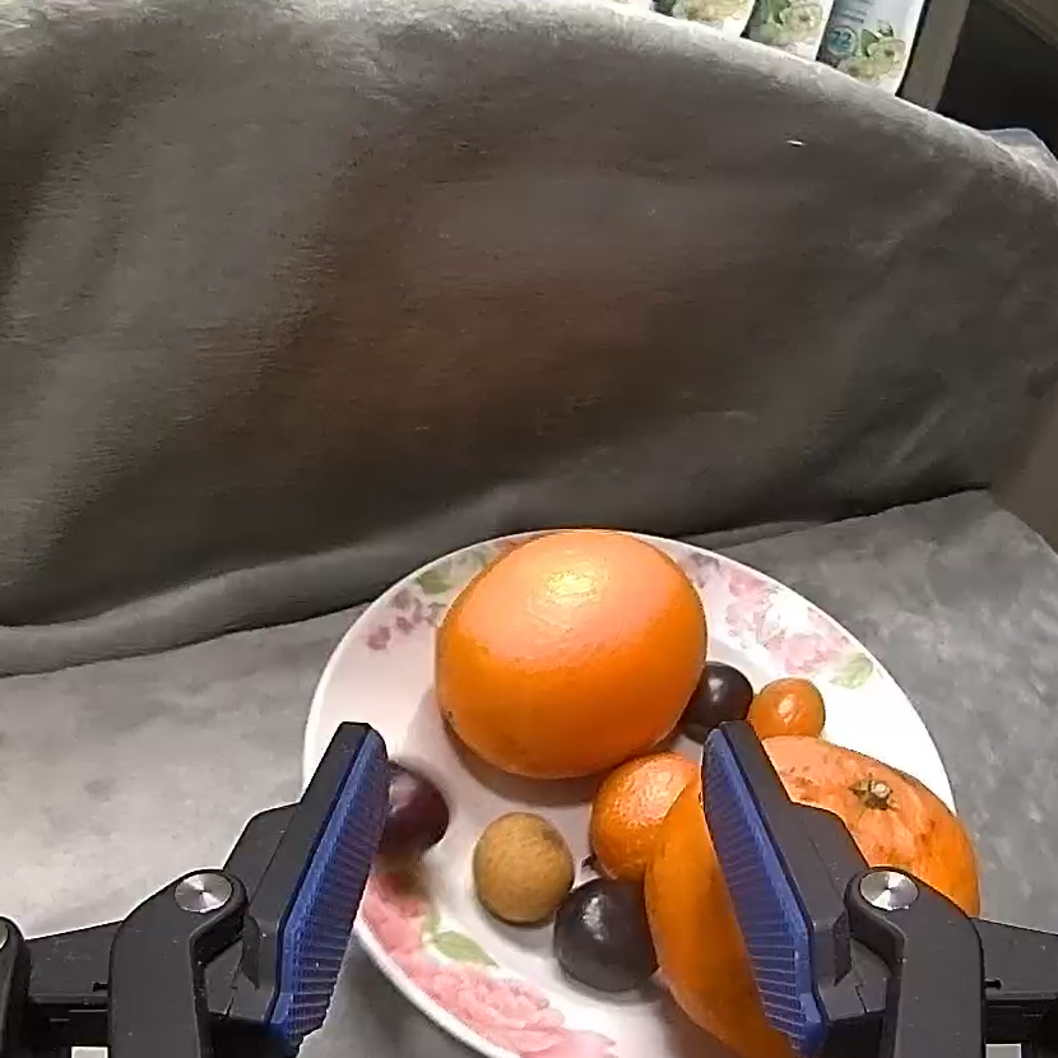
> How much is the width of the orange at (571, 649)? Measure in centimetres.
Best guess: 6.8cm.
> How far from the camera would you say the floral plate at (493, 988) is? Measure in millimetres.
Maybe 147mm.
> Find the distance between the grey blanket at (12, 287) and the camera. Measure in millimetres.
Its depth is about 154mm.
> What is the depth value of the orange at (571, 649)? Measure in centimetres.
The camera is 18.1cm from the orange at (571, 649).
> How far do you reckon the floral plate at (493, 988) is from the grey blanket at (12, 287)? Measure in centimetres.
roughly 20.0cm
